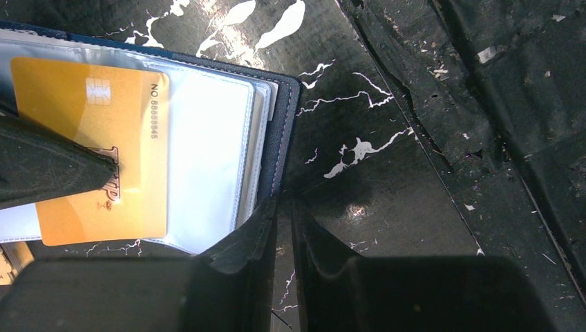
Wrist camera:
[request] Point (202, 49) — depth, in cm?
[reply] 12.9cm
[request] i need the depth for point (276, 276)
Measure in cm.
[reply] 17.0cm
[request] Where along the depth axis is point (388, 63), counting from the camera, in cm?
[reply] 12.6cm
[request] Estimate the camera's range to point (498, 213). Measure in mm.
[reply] 144mm
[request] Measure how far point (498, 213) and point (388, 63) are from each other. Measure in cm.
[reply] 9.1cm
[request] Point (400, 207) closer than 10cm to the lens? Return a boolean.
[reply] false
